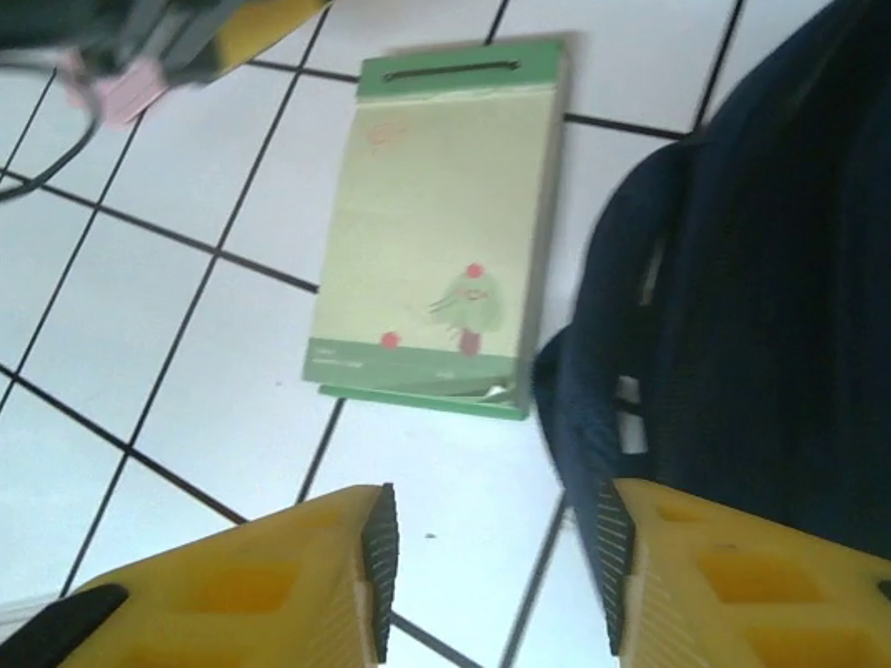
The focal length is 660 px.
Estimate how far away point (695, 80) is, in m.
0.25
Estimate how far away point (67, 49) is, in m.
0.16
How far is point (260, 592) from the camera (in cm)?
7.0
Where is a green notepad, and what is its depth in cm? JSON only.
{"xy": [447, 229], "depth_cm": 25.2}
